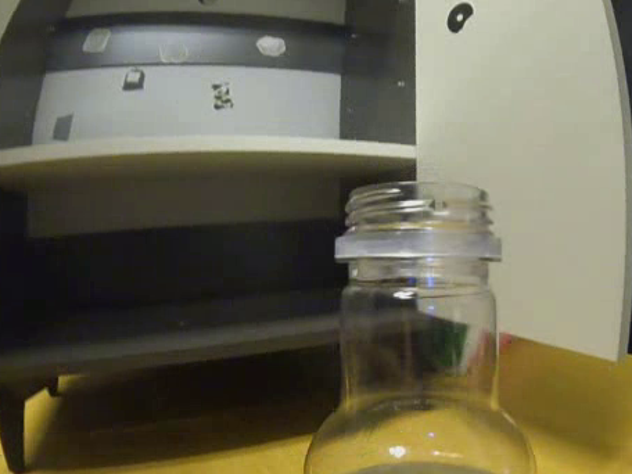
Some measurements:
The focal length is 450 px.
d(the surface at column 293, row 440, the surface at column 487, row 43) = 19.9 in
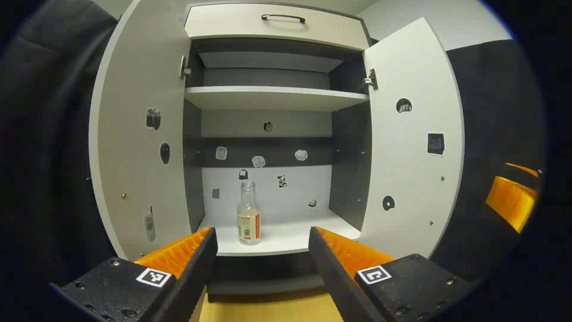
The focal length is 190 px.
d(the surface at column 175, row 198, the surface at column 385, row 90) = 21.4 in
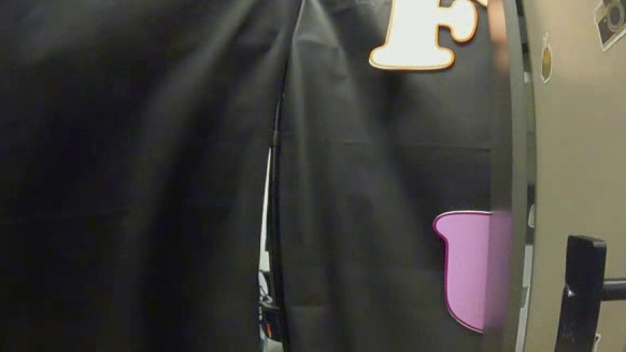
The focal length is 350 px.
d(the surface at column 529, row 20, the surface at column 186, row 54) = 19.8 in
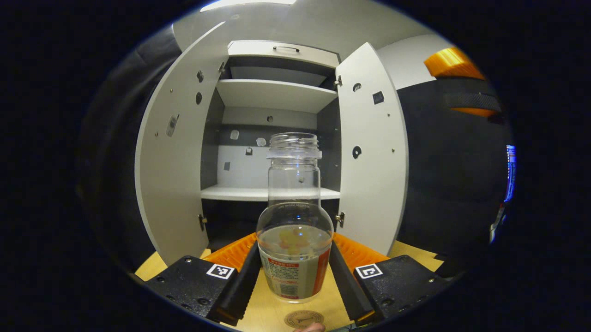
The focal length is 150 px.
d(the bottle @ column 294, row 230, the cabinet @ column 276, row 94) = 24.4 in
